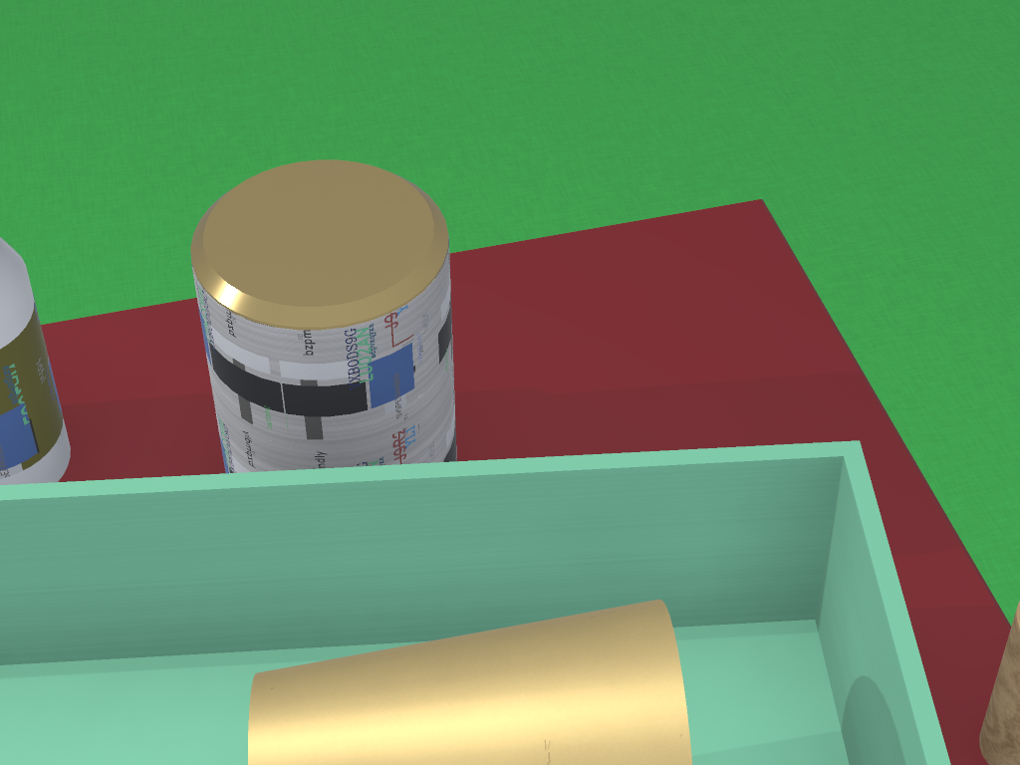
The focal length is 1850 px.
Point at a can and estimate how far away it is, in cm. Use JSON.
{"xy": [327, 320], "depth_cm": 50.7}
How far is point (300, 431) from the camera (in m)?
0.536
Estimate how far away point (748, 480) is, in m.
0.518
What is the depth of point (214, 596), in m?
0.538
